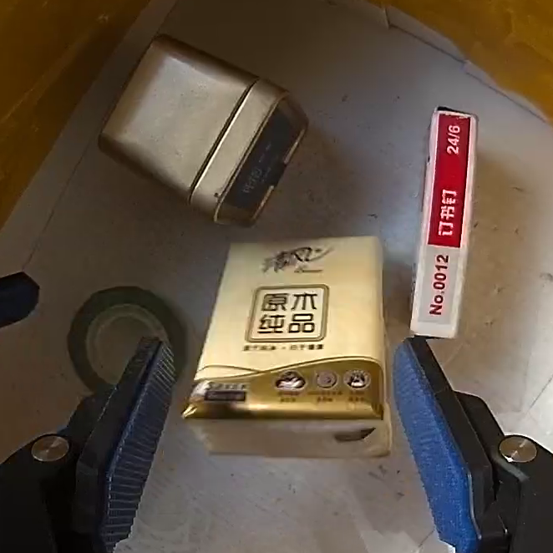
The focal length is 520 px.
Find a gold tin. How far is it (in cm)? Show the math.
Location: (211, 130)
Endpoints: (171, 189), (237, 69)
Apparent size = sqrt((237 - 171)**2 + (189 - 69)**2) = 137 px
Actual size ~ 4.5 cm
Depth = focal length * actual size / apparent size = 520 * 4.5 / 137 = 17.1 cm
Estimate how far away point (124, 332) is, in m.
0.210
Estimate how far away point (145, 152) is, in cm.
17.0
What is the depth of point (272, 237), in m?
0.207
